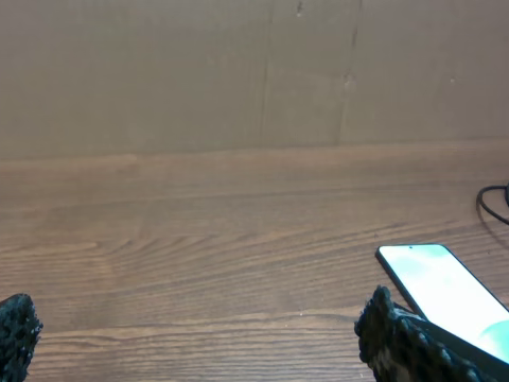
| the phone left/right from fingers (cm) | 22 right |
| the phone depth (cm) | 31 |
